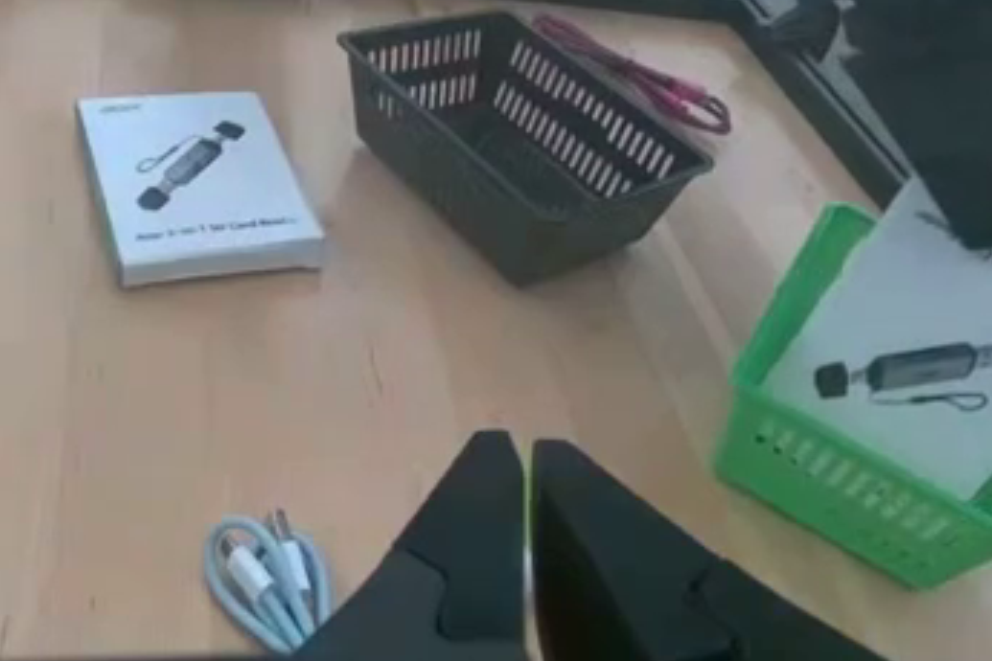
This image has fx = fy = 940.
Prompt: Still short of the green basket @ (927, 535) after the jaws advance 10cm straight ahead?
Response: yes

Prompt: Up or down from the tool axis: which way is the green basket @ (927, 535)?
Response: Move the gripper down.

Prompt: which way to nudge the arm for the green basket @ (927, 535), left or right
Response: Looks like right.

